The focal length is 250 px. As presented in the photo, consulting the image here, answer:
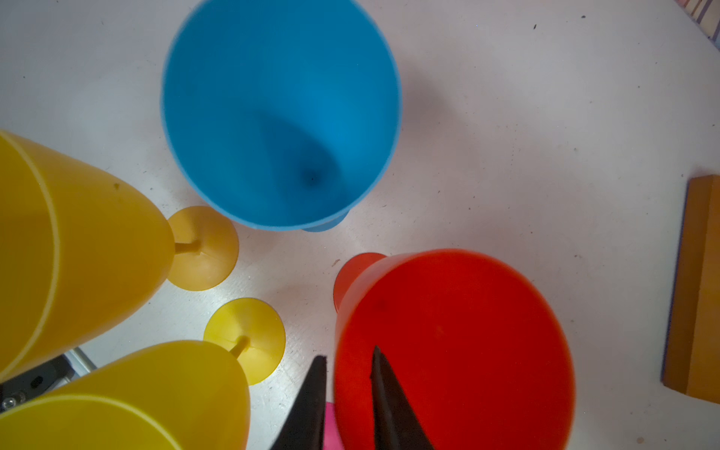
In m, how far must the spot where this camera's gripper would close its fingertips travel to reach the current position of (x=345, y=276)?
0.145

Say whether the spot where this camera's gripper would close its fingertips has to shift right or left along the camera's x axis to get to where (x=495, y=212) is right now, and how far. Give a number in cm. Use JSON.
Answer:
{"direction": "right", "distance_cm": 15.7}

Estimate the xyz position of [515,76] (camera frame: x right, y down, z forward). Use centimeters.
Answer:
(18.6, -15.2, 27.5)

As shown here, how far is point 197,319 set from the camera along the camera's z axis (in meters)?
0.236

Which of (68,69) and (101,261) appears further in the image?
(68,69)

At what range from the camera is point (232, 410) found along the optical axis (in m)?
0.112

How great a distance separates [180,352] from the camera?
0.118 m

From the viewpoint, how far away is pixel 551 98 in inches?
10.86

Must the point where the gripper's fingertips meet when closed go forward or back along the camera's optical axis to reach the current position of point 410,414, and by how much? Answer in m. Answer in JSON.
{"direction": "back", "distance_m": 0.030}

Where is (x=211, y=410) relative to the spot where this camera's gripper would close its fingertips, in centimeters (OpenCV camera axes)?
(-5.1, 1.8, 0.4)

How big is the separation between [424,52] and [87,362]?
431mm

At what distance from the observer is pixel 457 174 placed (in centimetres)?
26.2

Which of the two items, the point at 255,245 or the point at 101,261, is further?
the point at 255,245

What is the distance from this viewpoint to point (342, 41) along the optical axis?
3.98 inches

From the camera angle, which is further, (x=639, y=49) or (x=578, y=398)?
(x=639, y=49)

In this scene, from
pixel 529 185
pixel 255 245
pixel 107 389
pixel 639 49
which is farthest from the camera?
pixel 639 49

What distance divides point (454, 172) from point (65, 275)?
28.1 centimetres

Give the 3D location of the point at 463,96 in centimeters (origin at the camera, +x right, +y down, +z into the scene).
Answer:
(12.7, -12.9, 26.9)

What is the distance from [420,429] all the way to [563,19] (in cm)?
41.3

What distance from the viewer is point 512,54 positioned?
27.6cm

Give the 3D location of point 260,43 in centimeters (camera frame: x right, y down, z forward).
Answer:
(-3.7, -7.4, 10.9)

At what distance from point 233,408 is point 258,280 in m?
0.135

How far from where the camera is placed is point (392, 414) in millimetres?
64

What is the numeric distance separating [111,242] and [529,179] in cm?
33.8

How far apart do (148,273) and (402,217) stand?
0.671 feet

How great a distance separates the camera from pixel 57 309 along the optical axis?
81mm

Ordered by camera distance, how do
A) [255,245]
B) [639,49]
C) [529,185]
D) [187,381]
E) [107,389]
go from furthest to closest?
[639,49]
[529,185]
[255,245]
[187,381]
[107,389]
